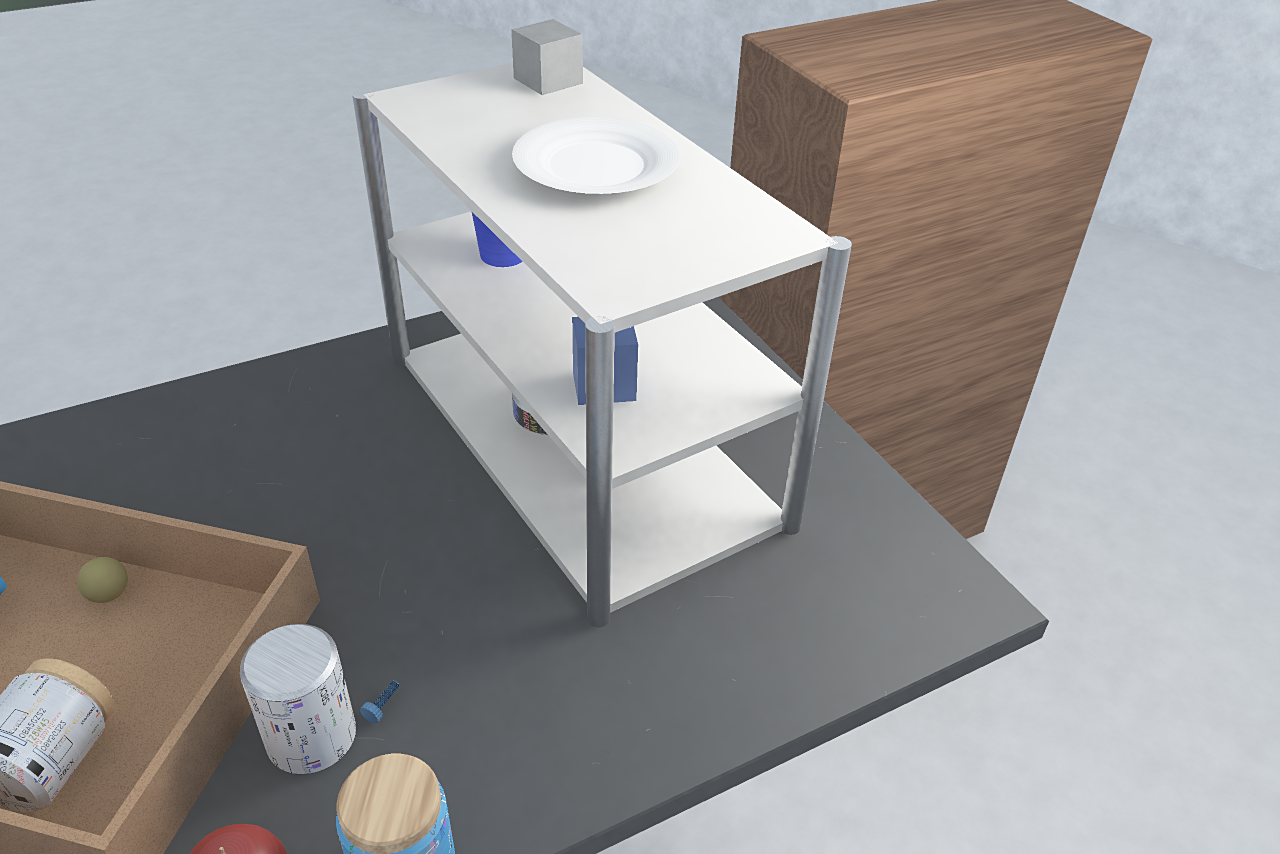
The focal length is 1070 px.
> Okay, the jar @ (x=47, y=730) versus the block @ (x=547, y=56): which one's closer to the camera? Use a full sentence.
Comparing the jar @ (x=47, y=730) with the block @ (x=547, y=56), the nearer to the camera is the jar.
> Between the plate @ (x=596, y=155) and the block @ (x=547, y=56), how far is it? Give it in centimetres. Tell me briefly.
Straight-line distance, the block @ (x=547, y=56) to the plate @ (x=596, y=155): 15.7 centimeters.
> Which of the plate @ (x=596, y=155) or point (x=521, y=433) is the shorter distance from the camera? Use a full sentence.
The plate @ (x=596, y=155) and point (x=521, y=433) differ in depth, and the closer of them is the plate @ (x=596, y=155).
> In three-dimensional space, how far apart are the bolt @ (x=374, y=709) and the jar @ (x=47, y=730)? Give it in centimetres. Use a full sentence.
The 3D distance between the bolt @ (x=374, y=709) and the jar @ (x=47, y=730) comes to 24.6 centimeters.
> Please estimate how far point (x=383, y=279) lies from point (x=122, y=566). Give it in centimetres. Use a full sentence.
The real-world distance between point (x=383, y=279) and point (x=122, y=566) is approximately 41.7 centimeters.
